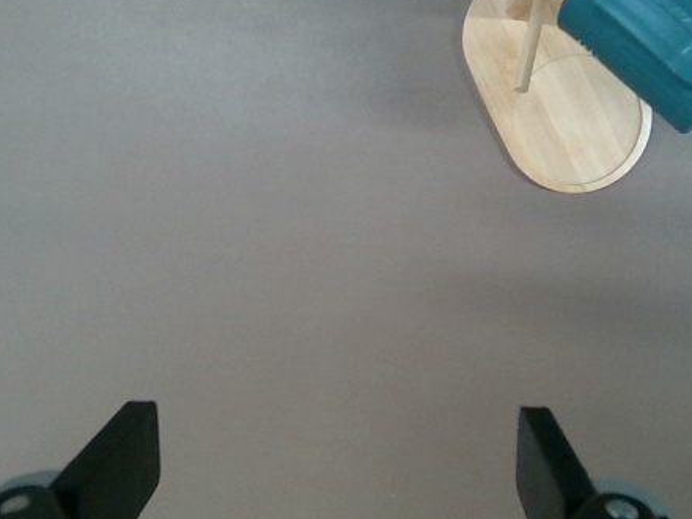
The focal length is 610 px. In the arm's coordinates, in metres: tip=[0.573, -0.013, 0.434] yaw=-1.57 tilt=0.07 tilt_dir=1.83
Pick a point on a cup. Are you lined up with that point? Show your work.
Cup: at (675, 18)
Where the gripper would land: (396, 227)
Gap right in the image ≈ 0.146 m
Gap up in the image ≈ 0.139 m
Image right, in the arm's axes = (cos(yaw), sin(yaw)) = (cos(-1.57), sin(-1.57)) = (0.001, -1.000)
Image up, in the arm's axes = (-sin(yaw), cos(yaw)) = (1.000, 0.001)
Move = gap right · image right + gap up · image up = 0.146 · (0.001, -1.000) + 0.139 · (1.000, 0.001) = (0.139, -0.146) m
New position = tip + move = (0.573, -0.013) + (0.139, -0.146) = (0.712, -0.159) m
Length of the move = √(0.139² + (-0.146)²) = 0.202 m
Lined up (within 0.02 m)? 0.202 ≥ 0.02, so no
